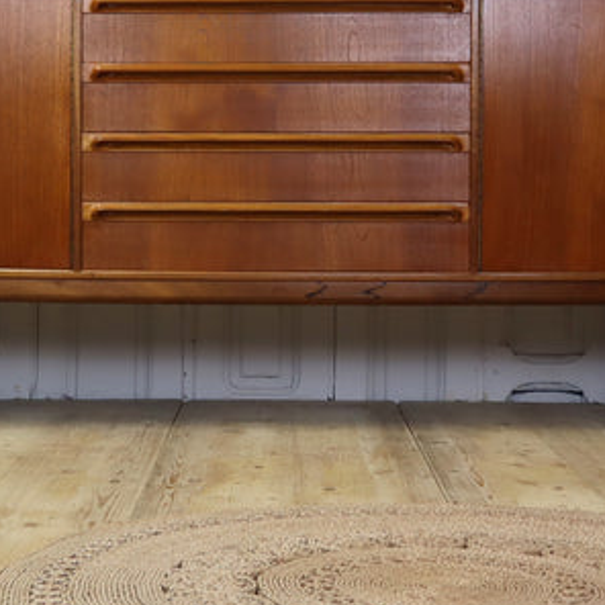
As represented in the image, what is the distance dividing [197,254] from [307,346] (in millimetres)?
542

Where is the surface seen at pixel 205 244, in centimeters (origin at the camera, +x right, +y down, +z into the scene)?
(-18, -11, 264)

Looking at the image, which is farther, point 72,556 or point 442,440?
point 442,440

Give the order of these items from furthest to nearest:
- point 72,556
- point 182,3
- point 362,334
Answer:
point 362,334
point 182,3
point 72,556

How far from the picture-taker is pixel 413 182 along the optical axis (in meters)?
2.63

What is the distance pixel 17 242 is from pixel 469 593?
1349 mm

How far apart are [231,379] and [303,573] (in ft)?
4.90

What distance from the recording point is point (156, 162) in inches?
104

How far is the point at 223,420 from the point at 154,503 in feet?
2.56

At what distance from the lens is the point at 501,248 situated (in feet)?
8.62

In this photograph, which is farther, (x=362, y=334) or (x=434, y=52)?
(x=362, y=334)

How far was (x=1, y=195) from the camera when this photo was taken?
2.63 m

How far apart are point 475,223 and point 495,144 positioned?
0.15 metres

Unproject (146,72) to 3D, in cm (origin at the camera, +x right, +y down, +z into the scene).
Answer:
(-28, -42, 262)

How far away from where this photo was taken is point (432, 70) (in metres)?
2.61

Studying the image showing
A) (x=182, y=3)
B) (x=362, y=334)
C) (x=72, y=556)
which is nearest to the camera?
(x=72, y=556)

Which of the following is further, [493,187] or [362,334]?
[362,334]

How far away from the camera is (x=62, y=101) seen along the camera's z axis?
2.62 meters

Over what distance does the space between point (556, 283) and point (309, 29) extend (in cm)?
64

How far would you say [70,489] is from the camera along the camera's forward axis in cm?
218

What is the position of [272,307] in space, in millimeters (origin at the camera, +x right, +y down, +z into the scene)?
(-64, 11, 3111)

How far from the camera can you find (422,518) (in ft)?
6.39

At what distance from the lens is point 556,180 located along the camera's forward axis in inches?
103
